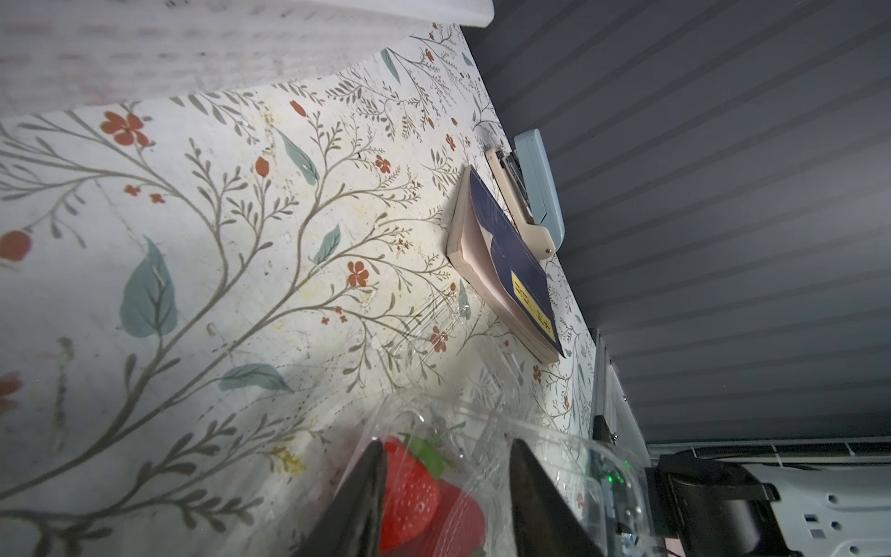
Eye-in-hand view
**Question:** Is the strawberry at column 409, row 490 to your left, gripper-wise?
**Answer:** yes

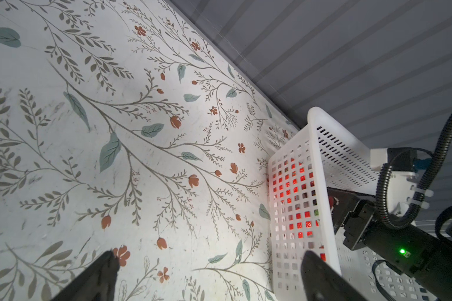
**Question:** Is the white basket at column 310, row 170 to your left, gripper-wise?
**Answer:** no

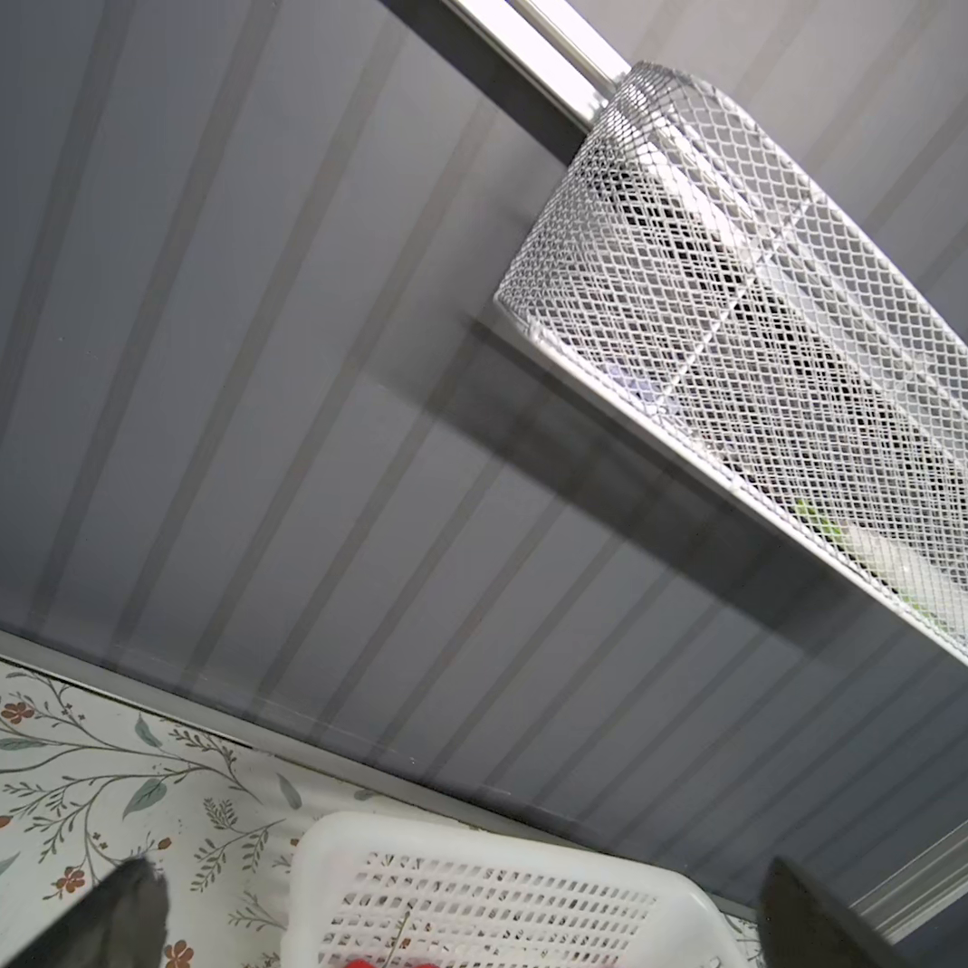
**Question:** Is the white basket at column 525, row 915 to your left, gripper-wise?
**Answer:** no

